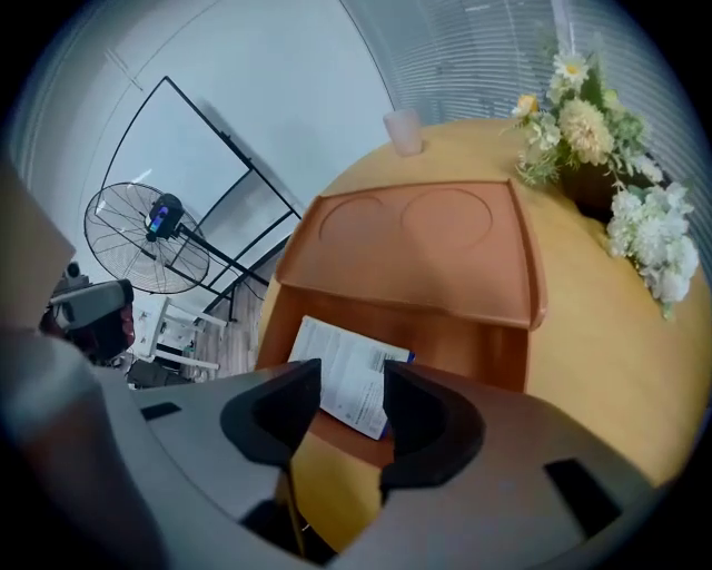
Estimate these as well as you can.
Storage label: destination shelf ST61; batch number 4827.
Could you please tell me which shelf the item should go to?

The item should go to shelf ST61.

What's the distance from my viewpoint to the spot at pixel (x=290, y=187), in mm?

The depth is 1427 millimeters.

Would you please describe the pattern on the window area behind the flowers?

Thin horizontal stripes, like blinds

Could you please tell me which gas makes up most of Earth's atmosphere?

Nitrogen

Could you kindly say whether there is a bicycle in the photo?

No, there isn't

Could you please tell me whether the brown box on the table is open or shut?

It is open

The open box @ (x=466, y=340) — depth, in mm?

The camera is 143 millimeters from the open box @ (x=466, y=340).

